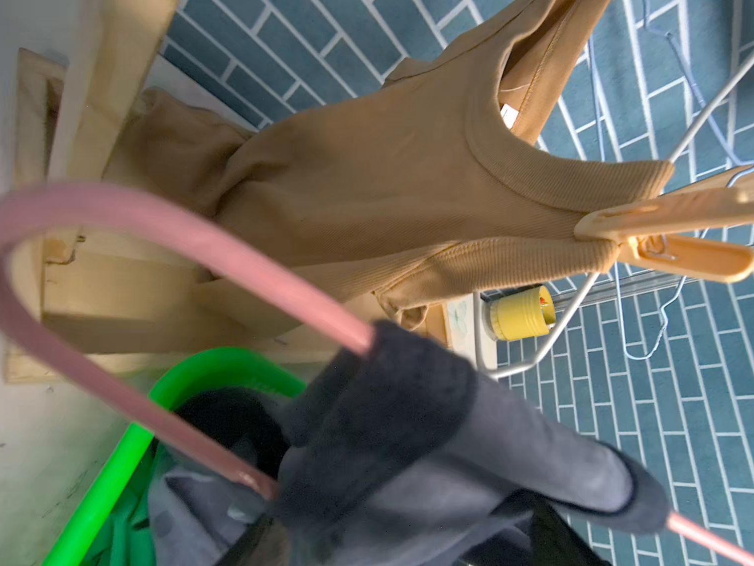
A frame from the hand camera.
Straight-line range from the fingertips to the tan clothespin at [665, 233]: 12.0 cm.
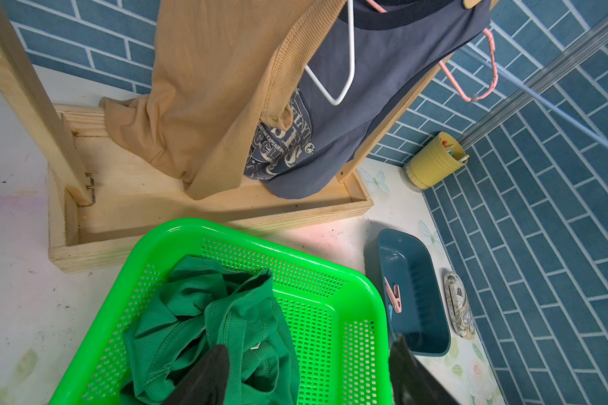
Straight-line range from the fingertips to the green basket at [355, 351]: 33.8 cm.
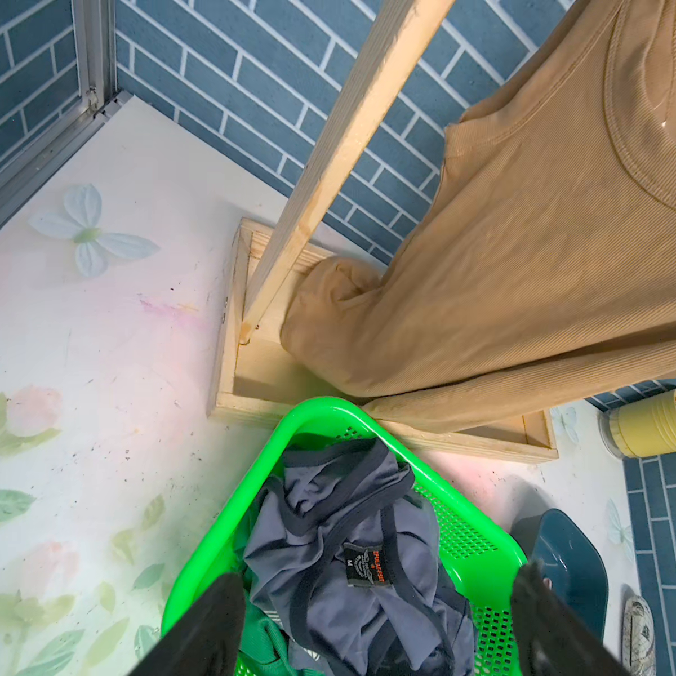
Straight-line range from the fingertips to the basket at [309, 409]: 30.0 cm.
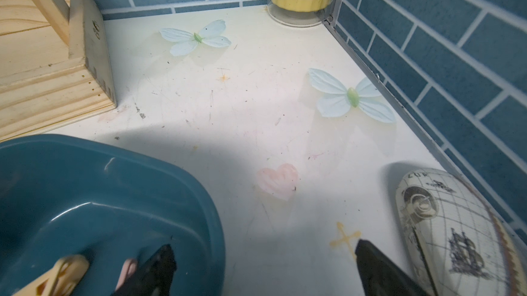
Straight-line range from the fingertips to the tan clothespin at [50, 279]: 13.6 cm.
